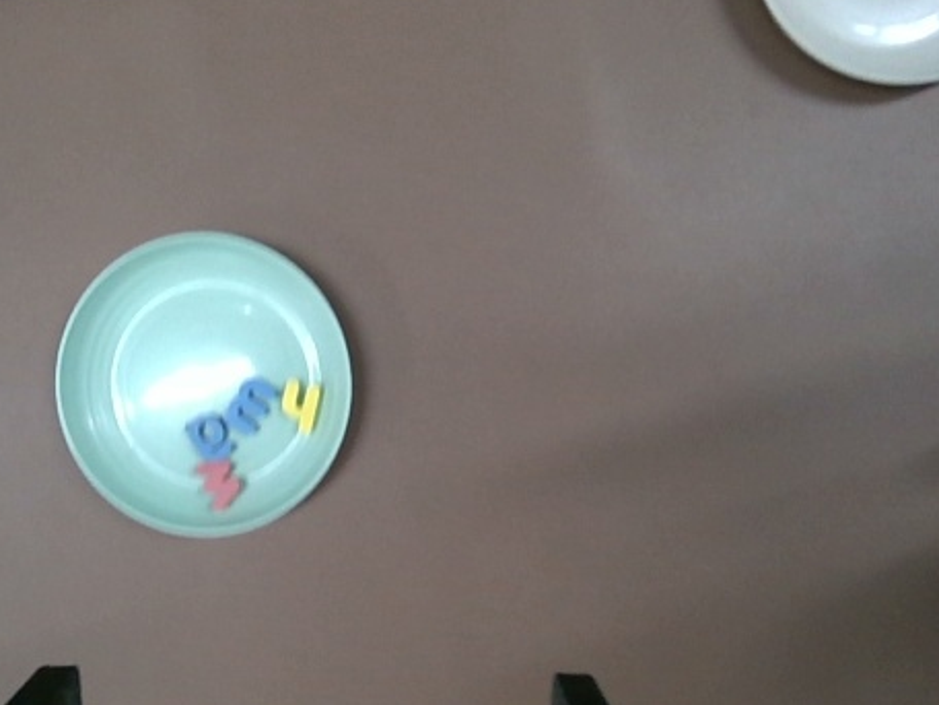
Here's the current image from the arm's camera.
(1) Tell me how wide the green plate is. Give it in meters. No need to be exact.
Solution: 0.20
(2) Give me the range from the camera to the green plate. Give it in meters. No need to be exact.
Solution: 0.55
